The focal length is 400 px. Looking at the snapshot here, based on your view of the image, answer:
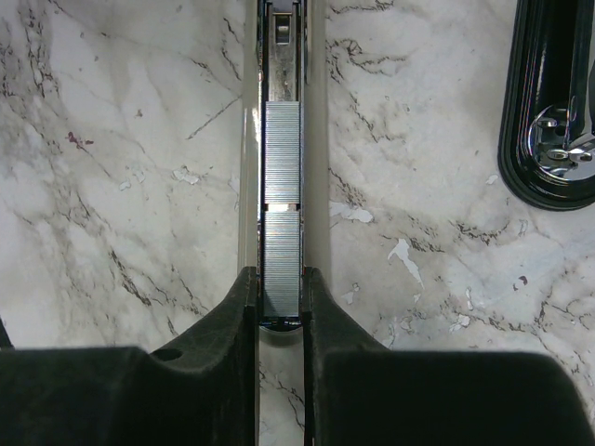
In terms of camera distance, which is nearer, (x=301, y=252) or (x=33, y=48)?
(x=301, y=252)

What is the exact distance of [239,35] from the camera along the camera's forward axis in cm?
17.7

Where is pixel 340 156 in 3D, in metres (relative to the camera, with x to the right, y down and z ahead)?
(0.018, -0.027, 0.165)

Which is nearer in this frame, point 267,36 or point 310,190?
point 267,36

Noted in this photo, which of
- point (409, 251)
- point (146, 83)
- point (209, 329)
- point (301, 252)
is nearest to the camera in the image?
point (209, 329)

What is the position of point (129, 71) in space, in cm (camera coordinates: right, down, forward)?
(-7.7, -7.0, 18.6)

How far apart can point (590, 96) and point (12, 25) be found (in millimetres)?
247

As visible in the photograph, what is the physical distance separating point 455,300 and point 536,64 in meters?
0.092

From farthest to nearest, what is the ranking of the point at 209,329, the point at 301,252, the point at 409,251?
the point at 409,251, the point at 301,252, the point at 209,329

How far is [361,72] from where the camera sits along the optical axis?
166 millimetres

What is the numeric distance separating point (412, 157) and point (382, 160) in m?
0.012

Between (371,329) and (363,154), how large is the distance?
0.070 metres

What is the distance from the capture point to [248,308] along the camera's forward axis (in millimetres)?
102

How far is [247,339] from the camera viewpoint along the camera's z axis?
0.092m

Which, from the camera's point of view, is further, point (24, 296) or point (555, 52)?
point (24, 296)

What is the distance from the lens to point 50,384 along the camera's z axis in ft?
0.105

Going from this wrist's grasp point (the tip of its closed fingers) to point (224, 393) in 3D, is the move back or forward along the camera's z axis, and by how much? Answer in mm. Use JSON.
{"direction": "back", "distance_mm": 87}

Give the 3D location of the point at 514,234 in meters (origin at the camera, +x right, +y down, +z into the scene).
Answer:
(0.082, 0.004, 0.151)

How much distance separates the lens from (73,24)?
193 millimetres

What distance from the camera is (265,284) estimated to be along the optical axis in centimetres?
13.4

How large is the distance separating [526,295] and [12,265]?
22.5 centimetres

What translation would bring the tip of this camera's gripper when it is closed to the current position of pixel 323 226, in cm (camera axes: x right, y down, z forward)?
(1.4, -1.8, 1.4)

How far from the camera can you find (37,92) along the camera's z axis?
0.194m

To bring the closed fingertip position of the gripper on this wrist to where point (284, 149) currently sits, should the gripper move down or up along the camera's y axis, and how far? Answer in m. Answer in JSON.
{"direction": "up", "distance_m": 0.045}

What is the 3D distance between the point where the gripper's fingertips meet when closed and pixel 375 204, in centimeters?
4.6

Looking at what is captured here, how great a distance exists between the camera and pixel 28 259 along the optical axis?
18.9 cm
